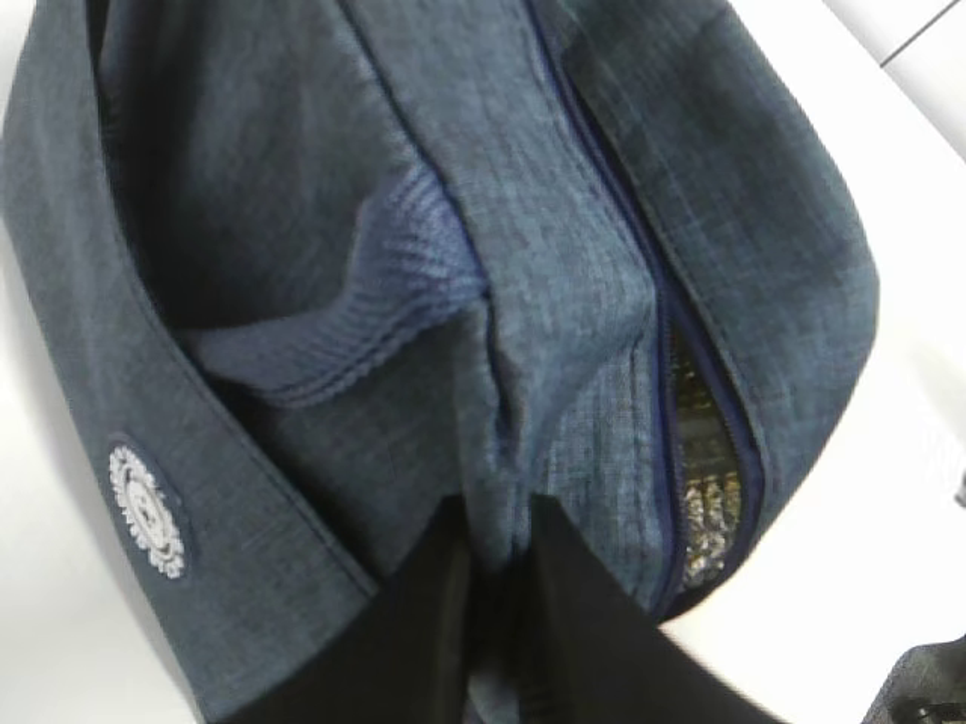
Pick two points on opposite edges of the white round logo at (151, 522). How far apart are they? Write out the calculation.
True size ≈ 3.2 cm
Edges: (117, 447), (176, 578)
Size in the image = sqrt((176 - 117)^2 + (578 - 447)^2) = 144 px
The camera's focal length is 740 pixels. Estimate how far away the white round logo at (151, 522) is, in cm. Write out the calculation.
Depth = focal length * true size / size in the image = 740 * 3.2 / 144 = 16.4 cm
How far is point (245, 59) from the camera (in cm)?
13.0
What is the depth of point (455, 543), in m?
0.097
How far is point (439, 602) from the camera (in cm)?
8.4
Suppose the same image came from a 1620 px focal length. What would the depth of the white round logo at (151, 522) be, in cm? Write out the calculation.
Depth = focal length * true size / size in the image = 1620 * 3.2 / 144 = 36.0 cm
